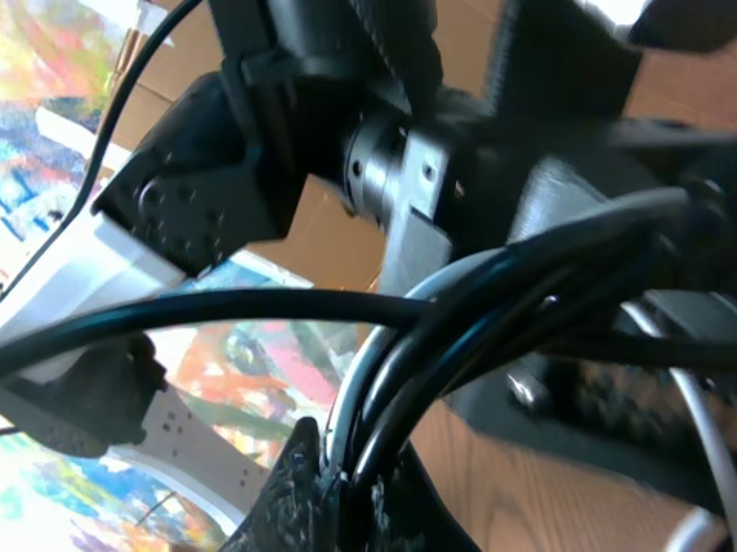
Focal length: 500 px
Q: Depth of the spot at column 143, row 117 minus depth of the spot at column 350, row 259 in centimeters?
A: Close to -17.9 cm.
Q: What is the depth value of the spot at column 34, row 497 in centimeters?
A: 126.8 cm from the camera.
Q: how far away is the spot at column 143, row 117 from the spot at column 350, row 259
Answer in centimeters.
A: The distance is about 46.7 cm.
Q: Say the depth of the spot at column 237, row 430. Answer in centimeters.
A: The camera is 128.3 cm from the spot at column 237, row 430.
